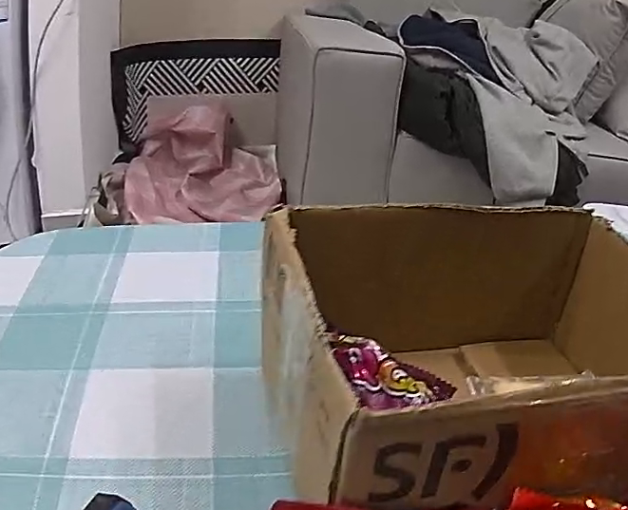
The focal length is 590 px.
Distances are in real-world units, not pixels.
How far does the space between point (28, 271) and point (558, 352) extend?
0.44m

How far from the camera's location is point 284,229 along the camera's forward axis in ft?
1.00

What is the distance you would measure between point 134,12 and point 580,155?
1.36 metres

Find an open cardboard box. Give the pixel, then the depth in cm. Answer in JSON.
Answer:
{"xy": [589, 439], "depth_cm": 21.1}

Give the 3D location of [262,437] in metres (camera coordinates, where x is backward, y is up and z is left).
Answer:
(-0.325, -0.104, 0.031)

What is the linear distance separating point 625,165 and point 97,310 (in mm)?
1388

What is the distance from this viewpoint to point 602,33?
1422 mm

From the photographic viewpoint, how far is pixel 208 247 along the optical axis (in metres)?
0.53

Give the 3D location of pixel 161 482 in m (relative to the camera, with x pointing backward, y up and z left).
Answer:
(-0.288, -0.119, 0.085)

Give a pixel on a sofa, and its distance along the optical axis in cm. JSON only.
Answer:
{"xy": [431, 167], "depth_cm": 139.3}

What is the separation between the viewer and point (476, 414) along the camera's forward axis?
0.19m

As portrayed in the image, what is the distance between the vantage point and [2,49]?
4.016 feet

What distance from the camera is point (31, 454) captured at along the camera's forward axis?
29.5 cm

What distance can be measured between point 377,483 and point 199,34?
1.78m

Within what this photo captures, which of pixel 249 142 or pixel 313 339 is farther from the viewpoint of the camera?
pixel 249 142

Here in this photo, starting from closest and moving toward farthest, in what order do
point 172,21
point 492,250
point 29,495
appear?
point 29,495, point 492,250, point 172,21

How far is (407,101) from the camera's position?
1327mm

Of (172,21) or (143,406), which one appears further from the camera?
(172,21)

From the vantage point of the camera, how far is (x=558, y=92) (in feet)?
4.70
